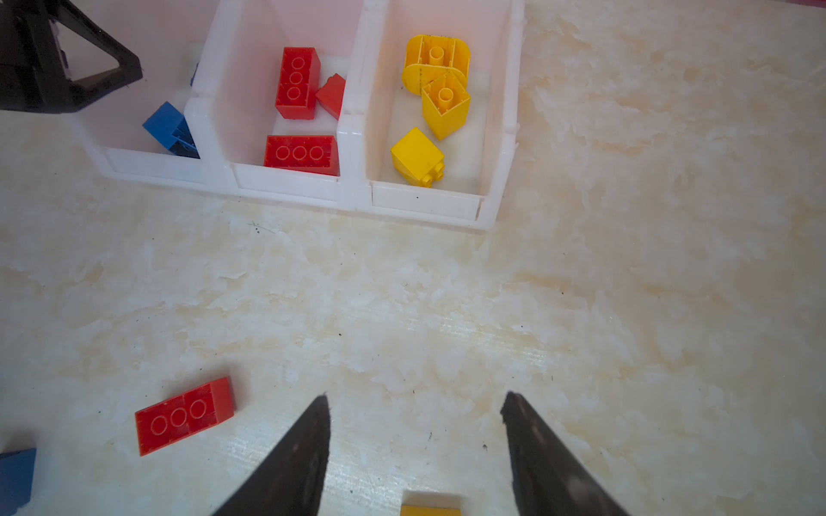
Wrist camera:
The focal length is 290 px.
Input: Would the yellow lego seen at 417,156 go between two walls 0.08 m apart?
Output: Yes.
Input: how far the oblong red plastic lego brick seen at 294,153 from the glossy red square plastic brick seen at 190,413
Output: Roughly 0.220 m.
